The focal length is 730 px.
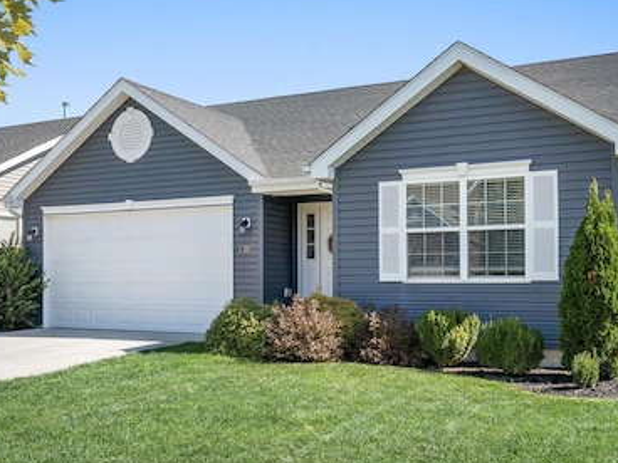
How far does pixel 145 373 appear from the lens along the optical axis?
9026 millimetres

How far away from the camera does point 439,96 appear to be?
11.8 metres

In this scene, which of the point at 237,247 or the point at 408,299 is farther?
the point at 237,247

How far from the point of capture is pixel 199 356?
10562 millimetres

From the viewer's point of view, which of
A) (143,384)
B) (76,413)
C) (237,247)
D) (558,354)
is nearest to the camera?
(76,413)

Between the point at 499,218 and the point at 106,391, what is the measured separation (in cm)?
647

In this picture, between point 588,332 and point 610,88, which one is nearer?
point 588,332

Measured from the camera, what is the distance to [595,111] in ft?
34.8

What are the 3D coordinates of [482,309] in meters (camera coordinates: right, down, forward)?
(2.62, 1.19, 11.31)

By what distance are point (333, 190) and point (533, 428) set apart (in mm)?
6768

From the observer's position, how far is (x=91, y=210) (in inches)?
601

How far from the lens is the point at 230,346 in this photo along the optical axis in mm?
10987

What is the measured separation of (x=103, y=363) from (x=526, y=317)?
619 cm

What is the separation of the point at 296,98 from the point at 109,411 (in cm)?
1179

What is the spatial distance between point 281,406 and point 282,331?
3.50m

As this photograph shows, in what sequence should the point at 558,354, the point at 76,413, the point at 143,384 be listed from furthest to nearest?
the point at 558,354
the point at 143,384
the point at 76,413

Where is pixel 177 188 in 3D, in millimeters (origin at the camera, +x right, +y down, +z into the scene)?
(-2638, -855, 14515)

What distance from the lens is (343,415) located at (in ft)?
22.3

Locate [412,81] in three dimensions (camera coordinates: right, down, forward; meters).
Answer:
(1.57, -2.30, 11.54)

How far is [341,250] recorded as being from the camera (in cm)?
1237

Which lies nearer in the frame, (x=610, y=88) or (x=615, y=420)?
(x=615, y=420)

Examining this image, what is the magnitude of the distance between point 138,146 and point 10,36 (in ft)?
41.7

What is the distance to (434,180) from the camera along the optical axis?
11742 millimetres
